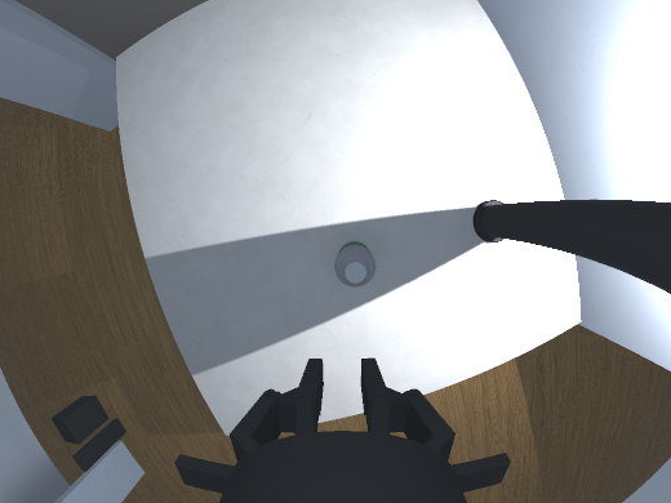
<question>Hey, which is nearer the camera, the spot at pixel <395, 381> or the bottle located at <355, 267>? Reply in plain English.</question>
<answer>That's the bottle located at <355, 267>.</answer>
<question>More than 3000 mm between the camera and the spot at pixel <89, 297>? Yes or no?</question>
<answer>no</answer>
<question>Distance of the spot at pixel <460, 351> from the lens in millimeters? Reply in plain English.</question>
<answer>About 585 mm from the camera.</answer>
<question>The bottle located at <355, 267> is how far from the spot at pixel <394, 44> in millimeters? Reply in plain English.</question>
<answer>Looks like 514 mm.</answer>
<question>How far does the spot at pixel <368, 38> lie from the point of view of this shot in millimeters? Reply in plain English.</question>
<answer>Somewhere near 525 mm.</answer>
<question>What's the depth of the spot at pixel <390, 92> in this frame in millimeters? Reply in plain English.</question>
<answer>Around 538 mm.</answer>
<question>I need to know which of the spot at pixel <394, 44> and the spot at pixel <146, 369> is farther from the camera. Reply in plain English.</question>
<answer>I'd go with the spot at pixel <146, 369>.</answer>
